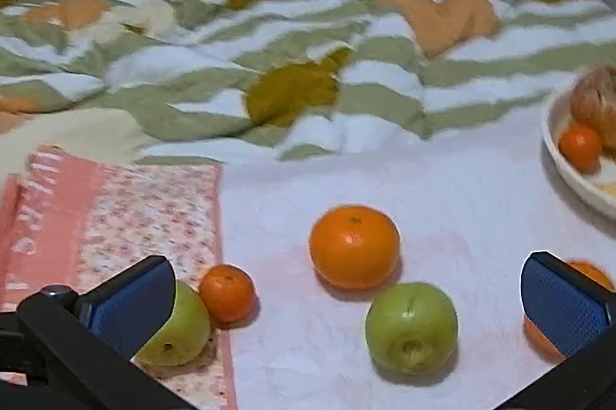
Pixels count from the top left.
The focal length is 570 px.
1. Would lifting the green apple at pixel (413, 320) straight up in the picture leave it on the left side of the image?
No.
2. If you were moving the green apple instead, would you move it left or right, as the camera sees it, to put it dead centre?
Left.
